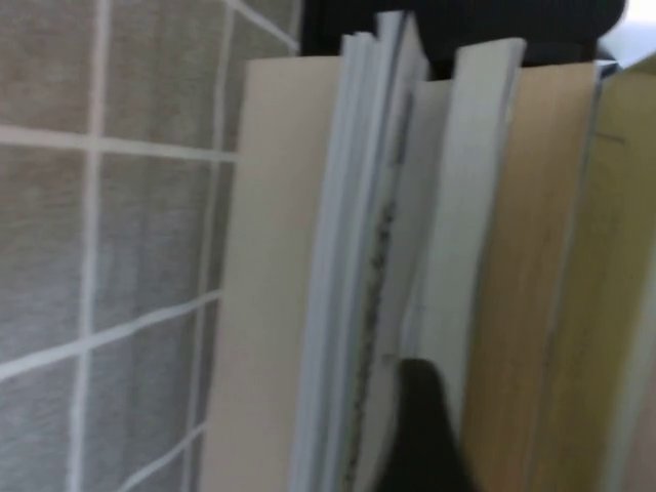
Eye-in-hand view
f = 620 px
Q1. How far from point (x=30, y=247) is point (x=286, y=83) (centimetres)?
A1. Roughly 9.2 cm.

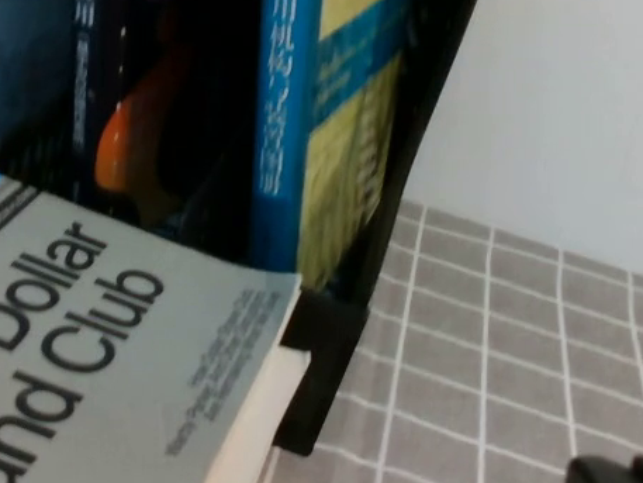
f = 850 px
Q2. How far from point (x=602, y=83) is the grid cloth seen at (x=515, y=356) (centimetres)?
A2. Roughly 18.4 cm.

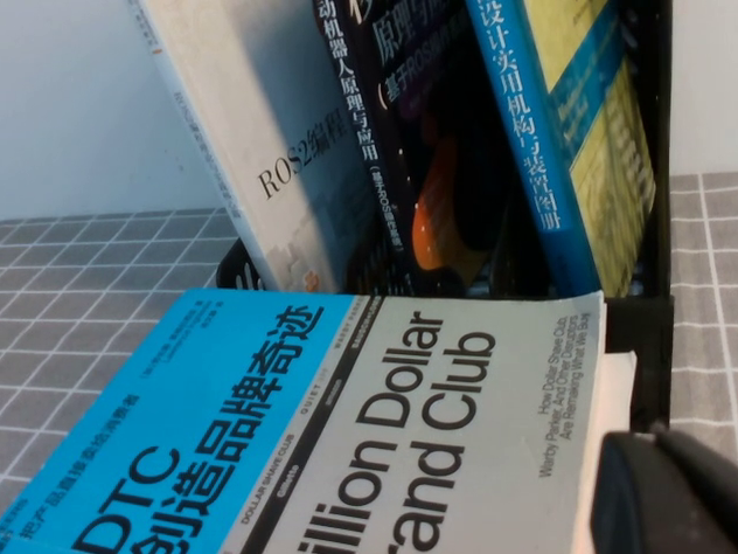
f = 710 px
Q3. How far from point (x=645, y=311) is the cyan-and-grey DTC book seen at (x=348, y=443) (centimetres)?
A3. Roughly 15.0 cm.

